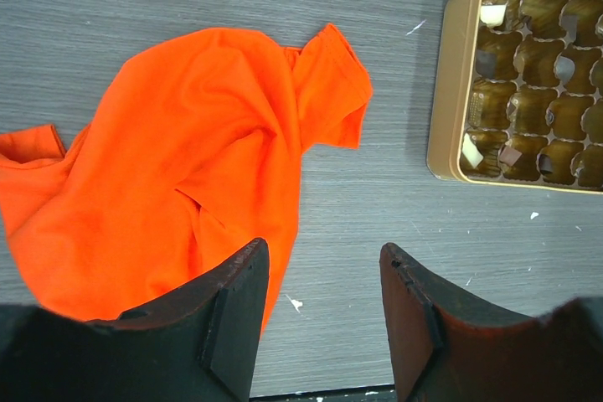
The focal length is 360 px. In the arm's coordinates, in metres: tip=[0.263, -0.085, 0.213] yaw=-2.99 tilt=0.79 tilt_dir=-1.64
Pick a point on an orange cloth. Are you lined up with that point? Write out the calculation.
Orange cloth: at (130, 209)
Going straight down, the gripper lands at: (284, 206)
Gap right in the picture ≈ -0.129 m
Gap up in the picture ≈ -0.005 m
Picture right, in the arm's axes = (cos(yaw), sin(yaw)) = (cos(-2.99), sin(-2.99)) = (-0.989, -0.151)
Picture up, in the arm's axes = (-sin(yaw), cos(yaw)) = (0.151, -0.989)
Move = gap right × picture right + gap up × picture up = -0.129 × (-0.989, -0.151) + (-0.005) × (0.151, -0.989) = (0.127, 0.024) m
Target = tip + move = (0.263, -0.085) + (0.127, 0.024) = (0.390, -0.061) m
Distance to move = √(0.127² + 0.024²) = 0.129 m
Lined up (within 0.02 m)? 0.129 ≥ 0.02, so no
